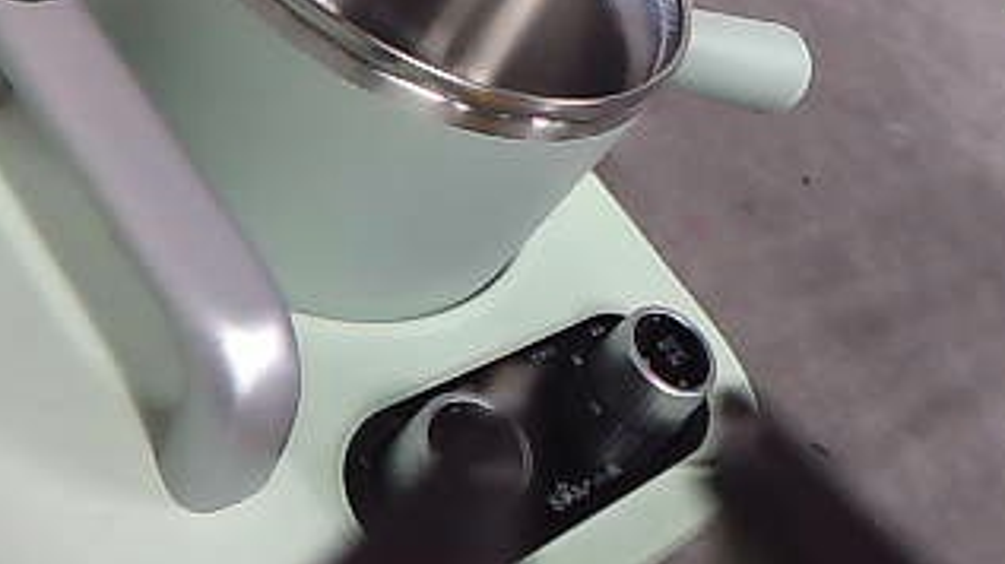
For a 5 centimetres opening, is the knob at 648,365 narrow enough? Format: JSON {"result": true}
If I'm looking through this camera, how far away is the knob at 648,365, in centimeters? Roughly is fine. Format: JSON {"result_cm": 41}
